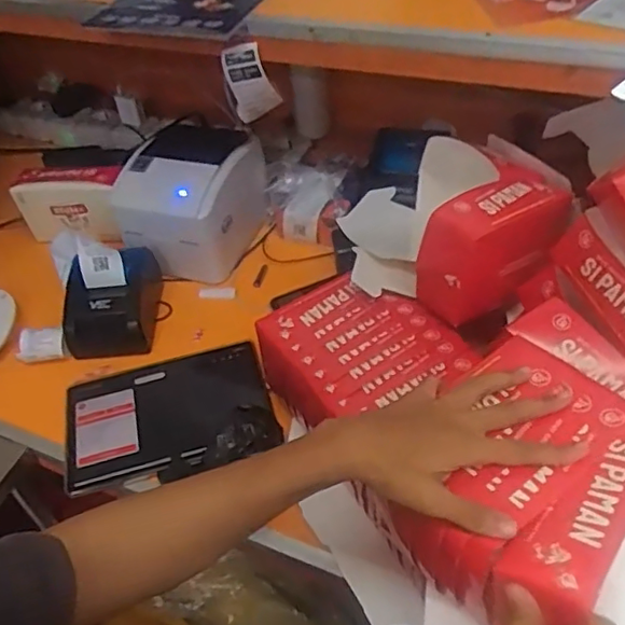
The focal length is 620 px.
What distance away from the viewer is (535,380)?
48.7cm

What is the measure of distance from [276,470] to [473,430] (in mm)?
143

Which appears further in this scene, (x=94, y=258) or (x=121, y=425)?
(x=94, y=258)

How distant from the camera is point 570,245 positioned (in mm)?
610

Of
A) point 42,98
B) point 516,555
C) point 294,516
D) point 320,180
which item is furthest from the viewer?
point 42,98

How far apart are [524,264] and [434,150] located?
0.243 m

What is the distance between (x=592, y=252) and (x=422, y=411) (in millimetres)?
256

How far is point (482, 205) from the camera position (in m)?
0.631

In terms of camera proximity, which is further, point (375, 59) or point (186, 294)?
point (186, 294)

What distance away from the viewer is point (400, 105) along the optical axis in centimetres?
112.2

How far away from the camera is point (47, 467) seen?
78.1 centimetres

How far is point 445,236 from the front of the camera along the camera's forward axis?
640 mm

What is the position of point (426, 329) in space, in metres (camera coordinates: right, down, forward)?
(0.122, 0.018, 0.671)

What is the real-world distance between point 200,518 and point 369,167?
2.362ft

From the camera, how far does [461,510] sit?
1.313 ft

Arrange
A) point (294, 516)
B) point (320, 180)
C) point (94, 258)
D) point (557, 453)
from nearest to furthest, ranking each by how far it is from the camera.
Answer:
point (557, 453) < point (294, 516) < point (94, 258) < point (320, 180)

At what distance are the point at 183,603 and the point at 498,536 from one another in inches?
28.59

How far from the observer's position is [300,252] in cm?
94.5

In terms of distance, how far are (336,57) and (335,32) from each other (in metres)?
0.027

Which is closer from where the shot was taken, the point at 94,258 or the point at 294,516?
the point at 294,516

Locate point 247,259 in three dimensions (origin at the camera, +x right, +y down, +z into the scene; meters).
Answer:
(-0.100, -0.082, 0.954)

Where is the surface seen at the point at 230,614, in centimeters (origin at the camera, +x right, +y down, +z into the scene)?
(-13.2, 48.3, 98.6)

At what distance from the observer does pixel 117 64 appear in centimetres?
118.9
